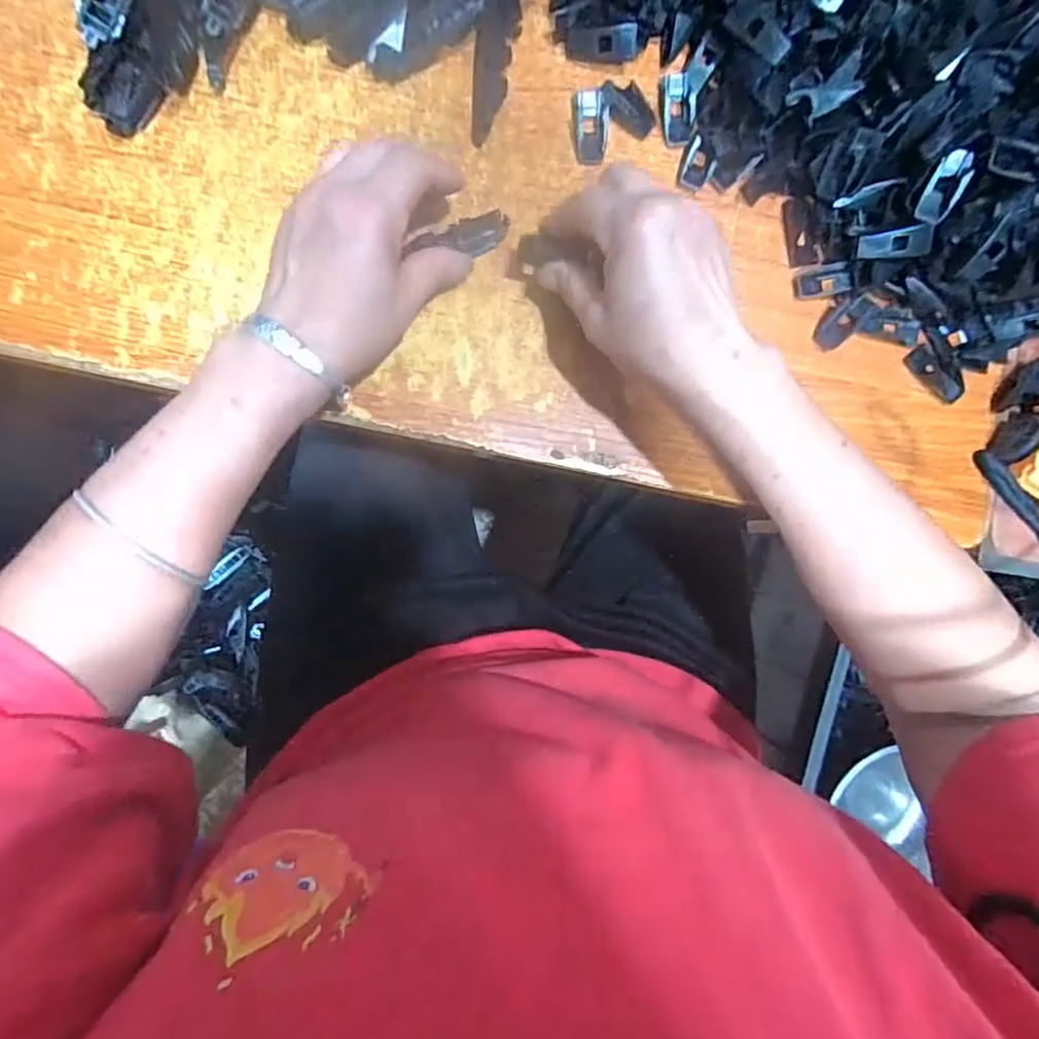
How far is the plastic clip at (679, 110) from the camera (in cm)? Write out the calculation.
Opposite edges: (677, 71), (677, 148)
Real span ~ 4.8 cm
Span in the image = 148 - 71 = 77 px
Focal length ~ 590 px
Distance from the camera = focal length * real span / span in the image = 590 * 4.8 / 77 = 36.8 cm
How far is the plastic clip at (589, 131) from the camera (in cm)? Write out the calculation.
Opposite edges: (589, 88), (592, 165)
Real span ~ 4.8 cm
Span in the image = sqrt((592 - 589)**2 + (165 - 88)**2) = 77 px
Distance from the camera = focal length * real span / span in the image = 590 * 4.8 / 77 = 36.8 cm
